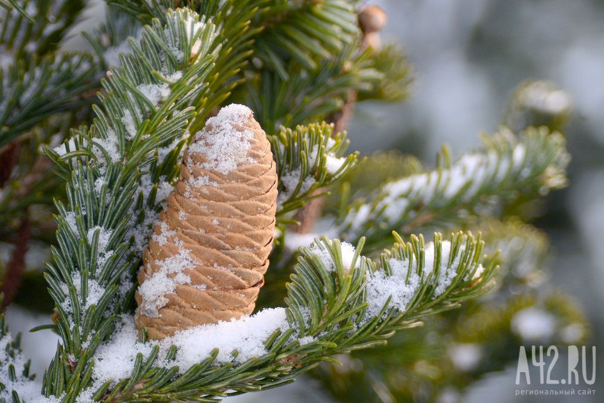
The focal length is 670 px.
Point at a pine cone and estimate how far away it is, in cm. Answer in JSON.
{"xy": [212, 229], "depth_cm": 17.6}
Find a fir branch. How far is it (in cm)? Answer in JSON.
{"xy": [462, 185], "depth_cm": 26.8}
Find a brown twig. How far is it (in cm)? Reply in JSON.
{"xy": [344, 114], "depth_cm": 26.9}
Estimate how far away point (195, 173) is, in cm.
17.7
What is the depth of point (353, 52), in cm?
25.5
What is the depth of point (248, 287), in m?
0.182
